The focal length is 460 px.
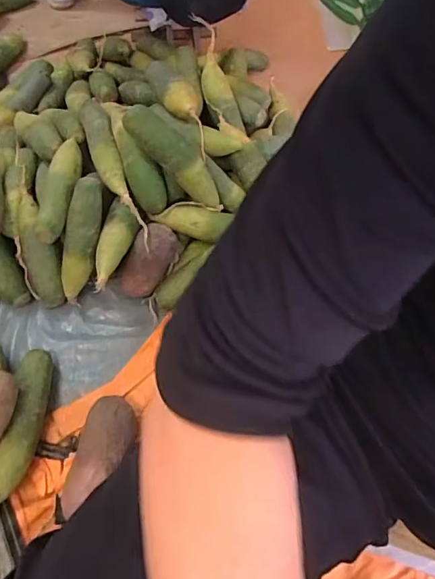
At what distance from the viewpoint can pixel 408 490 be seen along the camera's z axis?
1.307ft

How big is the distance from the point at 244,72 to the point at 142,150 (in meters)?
0.548

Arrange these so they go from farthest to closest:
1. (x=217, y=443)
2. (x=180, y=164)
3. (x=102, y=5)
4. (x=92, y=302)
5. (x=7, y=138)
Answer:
(x=102, y=5) > (x=7, y=138) > (x=92, y=302) > (x=180, y=164) > (x=217, y=443)

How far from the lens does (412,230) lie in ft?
0.611

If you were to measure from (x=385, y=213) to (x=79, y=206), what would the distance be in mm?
600

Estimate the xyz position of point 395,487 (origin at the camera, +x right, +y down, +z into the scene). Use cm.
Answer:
(13.4, 14.4, 40.9)

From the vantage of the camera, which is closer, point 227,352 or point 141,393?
point 227,352

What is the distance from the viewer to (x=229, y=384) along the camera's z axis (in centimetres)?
21.4

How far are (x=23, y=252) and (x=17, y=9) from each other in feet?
3.399

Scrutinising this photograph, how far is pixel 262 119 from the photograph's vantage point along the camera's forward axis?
0.954 meters

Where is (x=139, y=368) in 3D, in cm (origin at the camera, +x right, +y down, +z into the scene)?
(-12.4, 11.2, 74.7)

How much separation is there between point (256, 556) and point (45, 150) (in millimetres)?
767

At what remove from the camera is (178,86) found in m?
0.803

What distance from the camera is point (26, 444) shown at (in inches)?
25.79

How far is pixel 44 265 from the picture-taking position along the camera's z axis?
74.1 cm

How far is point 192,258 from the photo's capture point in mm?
780

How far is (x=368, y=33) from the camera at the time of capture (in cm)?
18.7

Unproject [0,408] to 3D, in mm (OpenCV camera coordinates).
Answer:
(-278, 143, 610)

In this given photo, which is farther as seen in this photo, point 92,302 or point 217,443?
point 92,302

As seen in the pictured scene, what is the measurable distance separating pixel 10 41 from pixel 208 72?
629 millimetres

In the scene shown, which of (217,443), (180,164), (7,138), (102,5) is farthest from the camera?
(102,5)

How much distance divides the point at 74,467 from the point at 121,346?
187mm

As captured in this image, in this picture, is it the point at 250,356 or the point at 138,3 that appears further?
the point at 138,3
